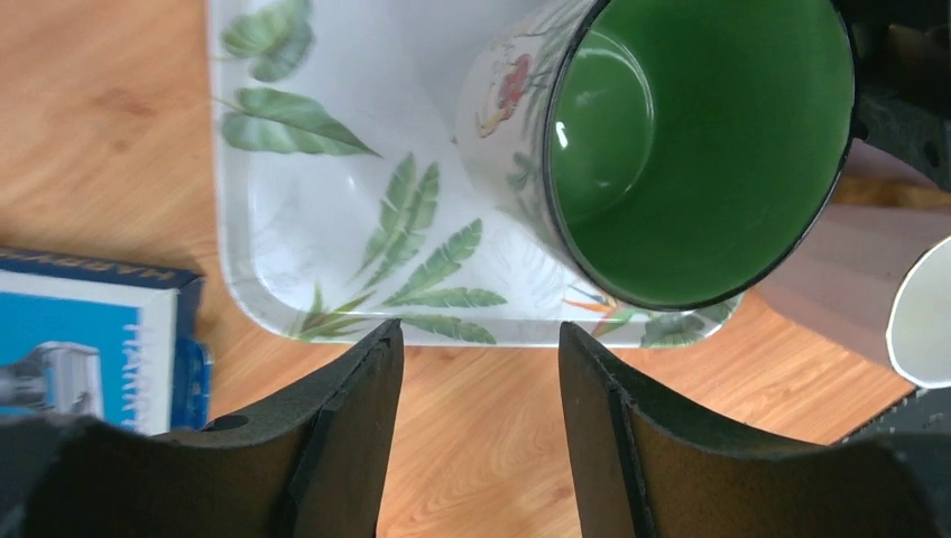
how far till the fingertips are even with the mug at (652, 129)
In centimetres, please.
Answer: 11.9 cm
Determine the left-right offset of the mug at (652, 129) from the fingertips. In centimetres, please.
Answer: right 8.1 cm
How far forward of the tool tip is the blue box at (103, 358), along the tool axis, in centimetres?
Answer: 3.3 cm
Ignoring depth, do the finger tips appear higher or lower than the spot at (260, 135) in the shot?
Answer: lower
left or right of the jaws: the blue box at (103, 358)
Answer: left
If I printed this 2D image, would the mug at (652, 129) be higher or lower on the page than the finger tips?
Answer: higher
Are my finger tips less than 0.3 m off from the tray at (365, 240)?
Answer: yes
